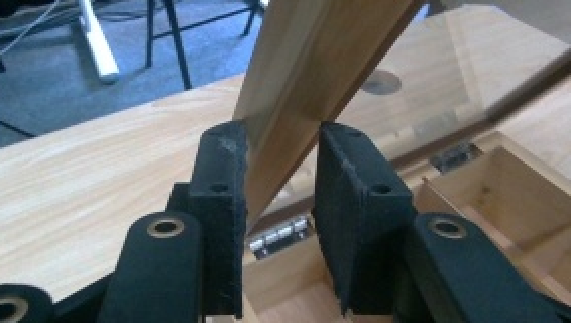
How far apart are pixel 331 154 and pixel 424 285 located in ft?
0.118

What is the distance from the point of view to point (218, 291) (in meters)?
0.078

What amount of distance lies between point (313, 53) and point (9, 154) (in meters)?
0.394

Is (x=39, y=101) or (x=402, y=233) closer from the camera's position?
(x=402, y=233)

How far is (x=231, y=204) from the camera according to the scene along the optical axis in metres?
0.075

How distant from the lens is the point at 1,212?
34.4cm

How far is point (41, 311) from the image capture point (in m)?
0.053

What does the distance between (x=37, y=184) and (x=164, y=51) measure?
135.4 cm

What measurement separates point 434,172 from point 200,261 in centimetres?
25.5

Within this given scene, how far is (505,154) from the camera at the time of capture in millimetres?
314

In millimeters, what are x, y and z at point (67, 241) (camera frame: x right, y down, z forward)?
(-170, 62, 328)

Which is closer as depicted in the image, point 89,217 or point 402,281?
point 402,281

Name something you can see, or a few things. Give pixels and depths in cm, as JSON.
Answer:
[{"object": "hinge", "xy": [277, 237], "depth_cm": 25.4}]

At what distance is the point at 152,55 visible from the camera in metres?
1.511

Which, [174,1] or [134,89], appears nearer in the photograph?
[134,89]

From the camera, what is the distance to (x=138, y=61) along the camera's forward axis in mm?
1570

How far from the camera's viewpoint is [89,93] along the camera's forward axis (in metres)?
1.430

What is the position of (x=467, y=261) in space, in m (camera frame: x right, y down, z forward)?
(0.026, 0.014, 0.067)
